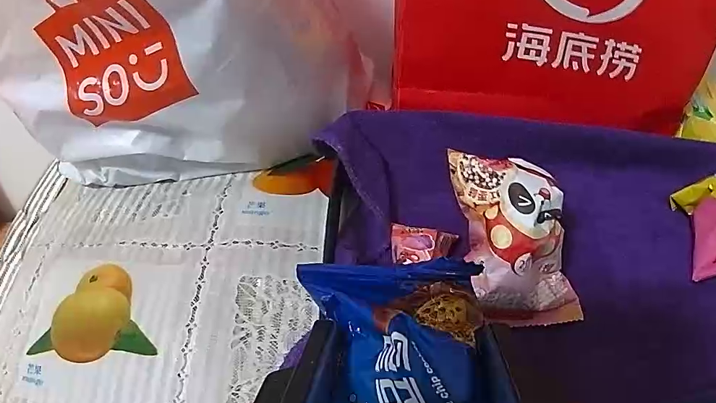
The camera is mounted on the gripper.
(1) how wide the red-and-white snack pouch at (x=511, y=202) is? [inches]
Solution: 1.8
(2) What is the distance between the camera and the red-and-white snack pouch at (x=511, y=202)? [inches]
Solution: 7.7
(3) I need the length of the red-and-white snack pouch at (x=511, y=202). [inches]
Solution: 3.2
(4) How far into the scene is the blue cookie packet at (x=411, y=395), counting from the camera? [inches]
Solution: 3.8
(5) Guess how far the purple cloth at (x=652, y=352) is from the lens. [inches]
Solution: 8.1
